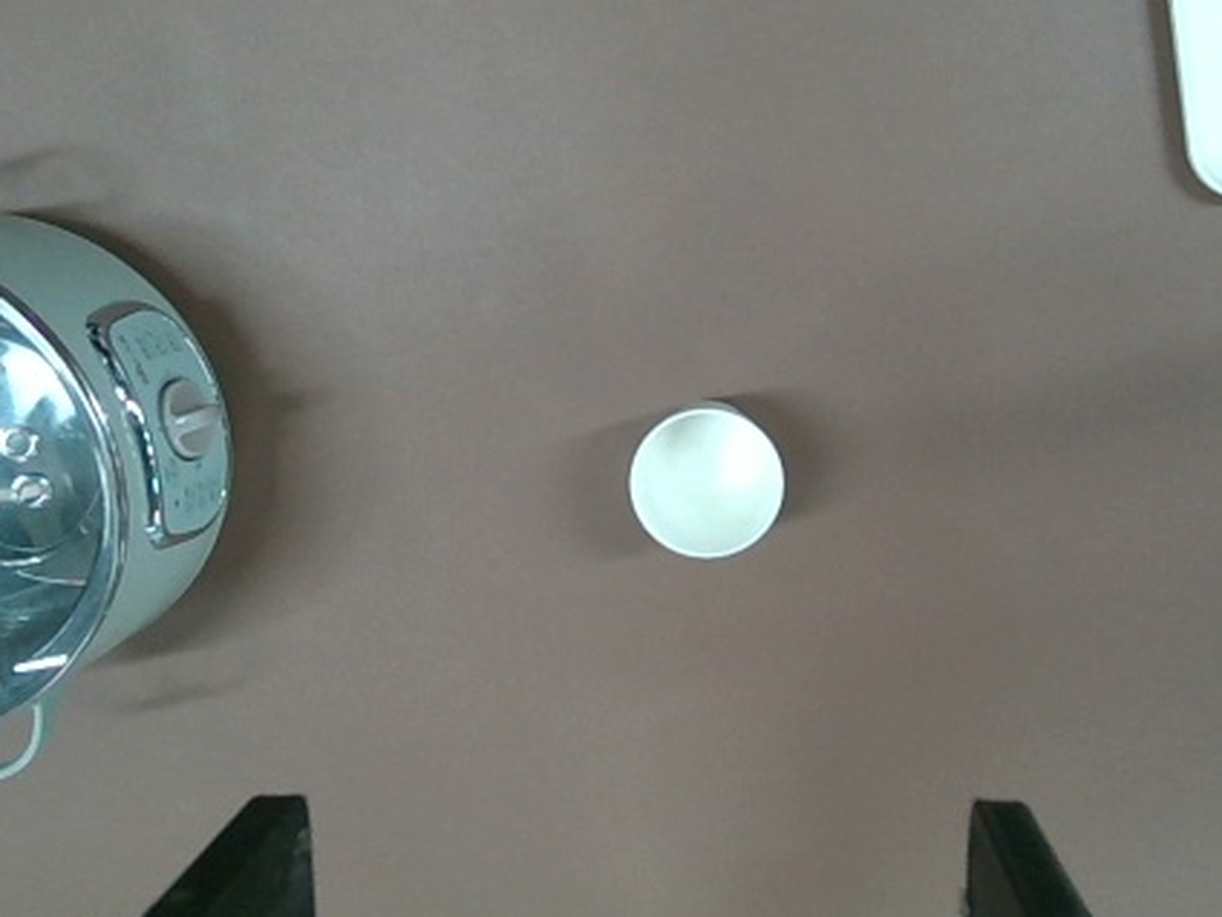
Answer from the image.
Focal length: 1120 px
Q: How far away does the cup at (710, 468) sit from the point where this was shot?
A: 57.1 centimetres
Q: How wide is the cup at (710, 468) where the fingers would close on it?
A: 7.7 centimetres
